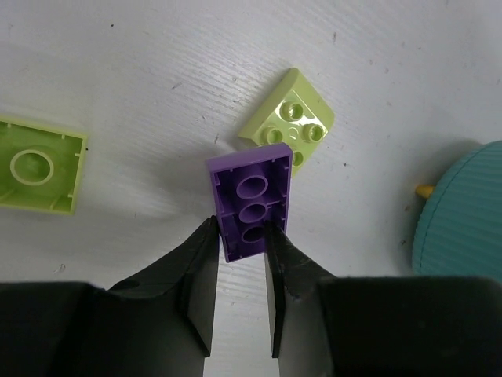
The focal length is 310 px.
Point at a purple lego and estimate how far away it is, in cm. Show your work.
Location: (249, 180)
Endpoints: (216, 209), (288, 195)
Size in pixels = sqrt((288 - 216)**2 + (209 - 195)**2) = 73 px
Physical size ~ 3.1 cm
Distance = focal length * physical size / size in pixels = 310 * 3.1 / 73 = 13.2 cm
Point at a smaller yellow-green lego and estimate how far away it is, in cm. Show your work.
Location: (295, 118)
Endpoints: (265, 100), (318, 142)
Size in pixels = sqrt((318 - 265)**2 + (142 - 100)**2) = 68 px
Physical size ~ 3.4 cm
Distance = focal length * physical size / size in pixels = 310 * 3.4 / 68 = 15.5 cm
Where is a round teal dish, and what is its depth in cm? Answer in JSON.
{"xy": [457, 241], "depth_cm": 17.9}
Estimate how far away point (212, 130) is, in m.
0.154
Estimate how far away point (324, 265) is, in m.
0.204
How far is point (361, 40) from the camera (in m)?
0.175
